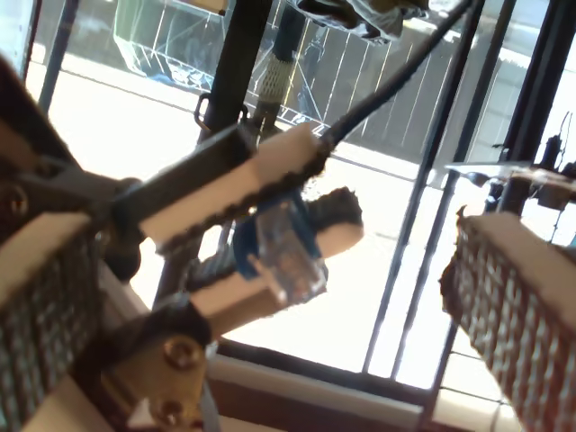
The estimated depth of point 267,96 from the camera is 243.3 cm.
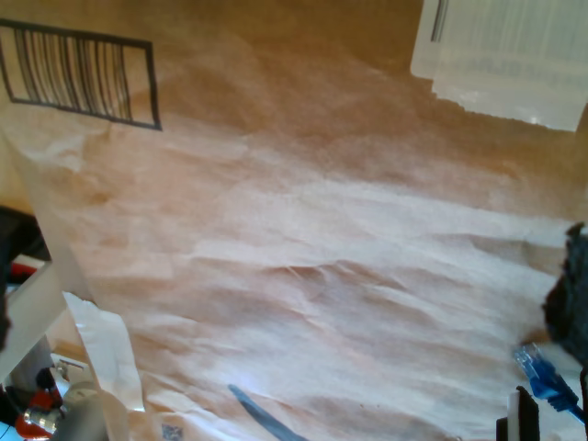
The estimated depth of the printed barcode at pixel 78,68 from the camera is 23.0 cm.
